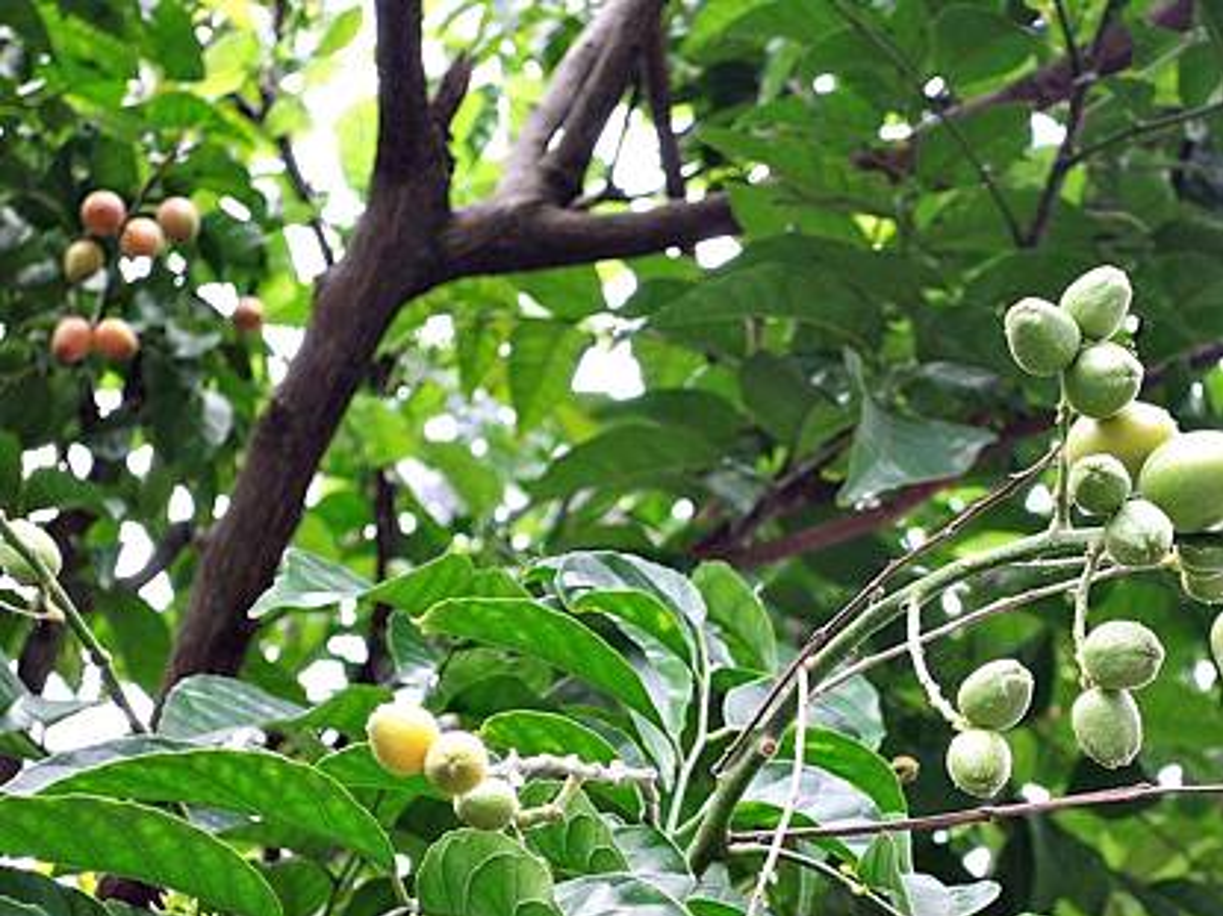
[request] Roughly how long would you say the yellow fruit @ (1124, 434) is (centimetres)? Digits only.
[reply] 2.6
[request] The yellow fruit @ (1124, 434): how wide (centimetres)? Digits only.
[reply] 1.6
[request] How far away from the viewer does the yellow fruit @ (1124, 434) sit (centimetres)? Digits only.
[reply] 79.2
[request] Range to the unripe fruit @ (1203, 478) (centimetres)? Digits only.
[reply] 76.1
